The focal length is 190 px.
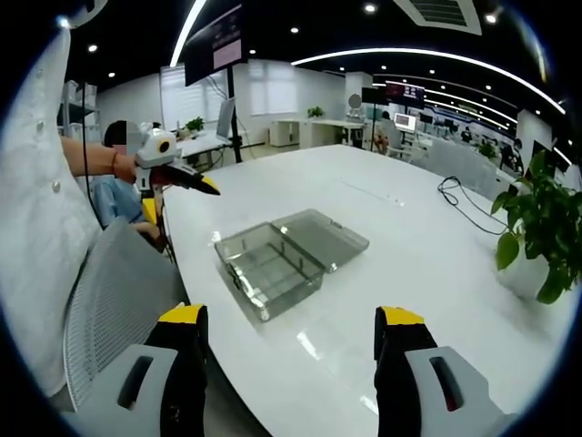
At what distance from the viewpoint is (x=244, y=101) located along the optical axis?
4.305 metres

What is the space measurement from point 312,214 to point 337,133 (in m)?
4.403

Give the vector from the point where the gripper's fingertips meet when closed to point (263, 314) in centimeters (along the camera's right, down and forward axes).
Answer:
(-4.1, 5.7, 10.5)

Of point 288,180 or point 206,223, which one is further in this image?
point 288,180

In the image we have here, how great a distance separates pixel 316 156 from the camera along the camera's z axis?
0.993m

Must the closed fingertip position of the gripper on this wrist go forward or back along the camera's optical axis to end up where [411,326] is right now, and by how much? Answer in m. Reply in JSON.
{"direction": "back", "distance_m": 0.020}

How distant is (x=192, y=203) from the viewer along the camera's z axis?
0.562 m

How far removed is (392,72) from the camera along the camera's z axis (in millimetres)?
3924

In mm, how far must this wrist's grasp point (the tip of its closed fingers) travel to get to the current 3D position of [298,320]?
141

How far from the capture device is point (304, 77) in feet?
15.724

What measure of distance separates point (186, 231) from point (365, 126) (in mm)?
4217

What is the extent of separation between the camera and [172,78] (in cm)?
314.8

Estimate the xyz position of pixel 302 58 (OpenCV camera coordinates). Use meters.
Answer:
(0.322, -4.847, 4.140)

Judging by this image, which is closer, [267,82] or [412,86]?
[412,86]

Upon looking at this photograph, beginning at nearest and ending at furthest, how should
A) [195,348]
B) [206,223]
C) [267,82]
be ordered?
1. [195,348]
2. [206,223]
3. [267,82]

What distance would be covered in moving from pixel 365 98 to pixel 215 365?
4.219 meters

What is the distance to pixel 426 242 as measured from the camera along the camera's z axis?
0.369 m

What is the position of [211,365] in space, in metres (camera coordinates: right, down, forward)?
(-0.103, 0.183, 0.182)

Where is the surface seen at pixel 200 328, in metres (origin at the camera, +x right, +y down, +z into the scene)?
(-0.065, 0.075, 0.112)

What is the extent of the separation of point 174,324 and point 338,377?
19.0 cm

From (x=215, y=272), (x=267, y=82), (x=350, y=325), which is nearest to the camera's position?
(x=350, y=325)

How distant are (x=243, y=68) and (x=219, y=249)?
18.501 ft

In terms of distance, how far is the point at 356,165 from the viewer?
2.837 feet

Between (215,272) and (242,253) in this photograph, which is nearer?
(215,272)

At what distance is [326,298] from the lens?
276mm

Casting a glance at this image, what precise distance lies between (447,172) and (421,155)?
1377mm

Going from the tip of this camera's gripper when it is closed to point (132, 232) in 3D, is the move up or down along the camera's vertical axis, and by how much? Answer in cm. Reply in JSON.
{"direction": "up", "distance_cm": 4.6}
